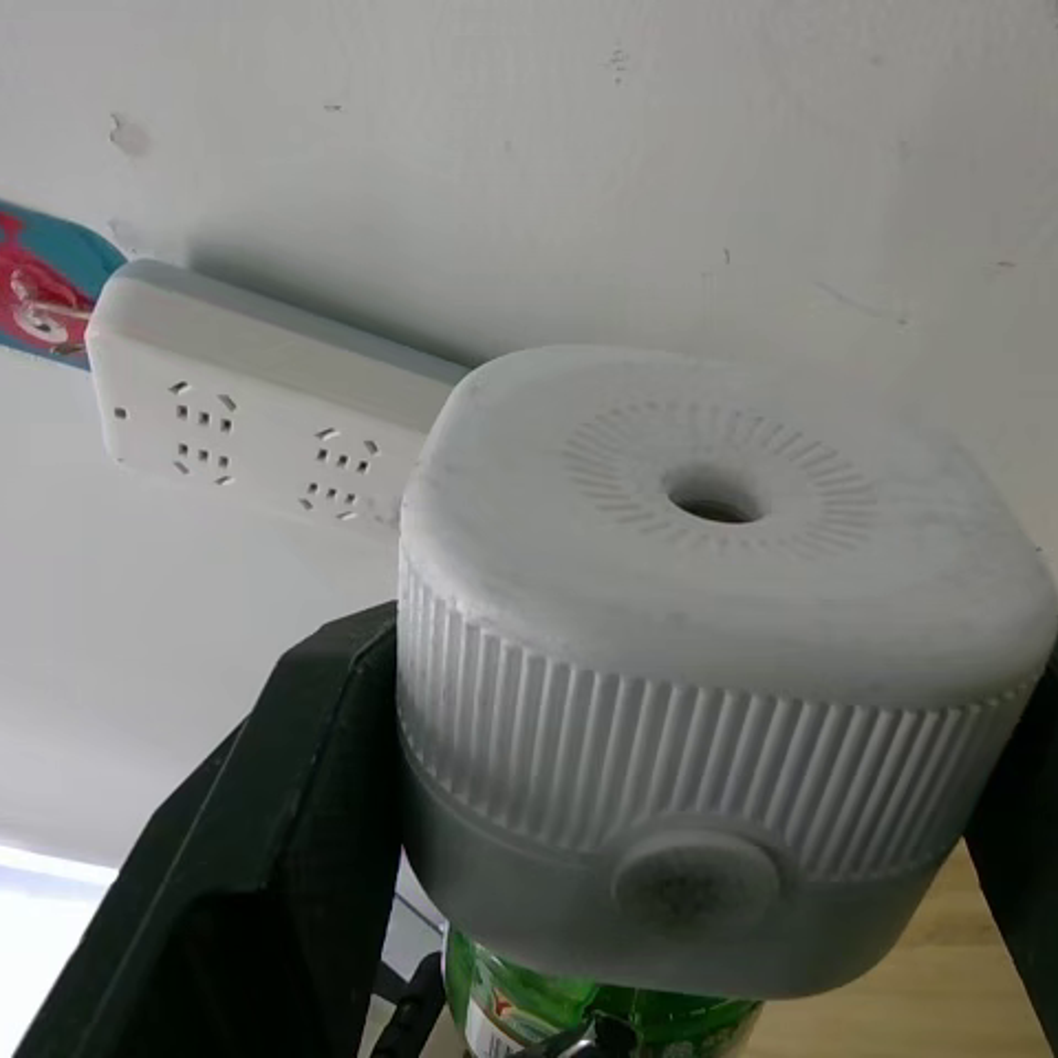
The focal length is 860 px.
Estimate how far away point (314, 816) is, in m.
0.063
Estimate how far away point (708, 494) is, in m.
0.085
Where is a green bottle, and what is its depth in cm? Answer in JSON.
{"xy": [576, 1019], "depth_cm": 9.0}
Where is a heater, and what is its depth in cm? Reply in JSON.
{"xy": [717, 664], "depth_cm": 6.2}
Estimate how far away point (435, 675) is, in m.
0.069
